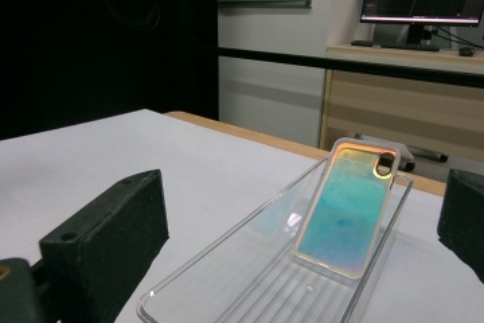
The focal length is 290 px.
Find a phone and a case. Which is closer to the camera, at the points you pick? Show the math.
Phone: at (339, 230), depth ≈ 28.6 cm
Case: at (246, 281), depth ≈ 25.2 cm
Comparison: 25.2 < 28.6
Closer: case
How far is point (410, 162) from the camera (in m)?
1.848
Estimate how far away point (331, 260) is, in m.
0.273
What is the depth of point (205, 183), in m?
0.418
